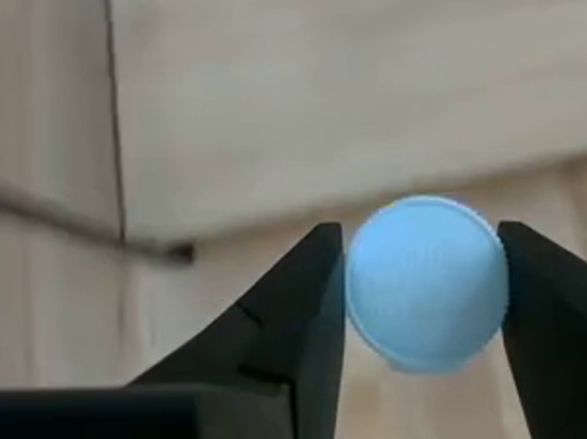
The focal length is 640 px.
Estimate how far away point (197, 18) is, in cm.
24.0
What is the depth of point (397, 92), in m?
0.226
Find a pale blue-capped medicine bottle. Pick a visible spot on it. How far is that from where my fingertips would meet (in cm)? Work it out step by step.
Where the fingertips would meet: at (435, 257), depth ≈ 10.9 cm
Pale blue-capped medicine bottle: at (422, 282), depth ≈ 9.6 cm
Ahead = object depth - fingertip depth = 9.6 - 10.9 = -1.3 cm
Right of the fingertips ≈ -0.3 cm
Down from the fingertips ≈ 0.2 cm
Straight-line distance = √(ahead² + right² + down²) = √((-1.3)² + (-0.3)² + 0.2²) = 1.3 cm
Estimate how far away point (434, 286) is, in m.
0.096
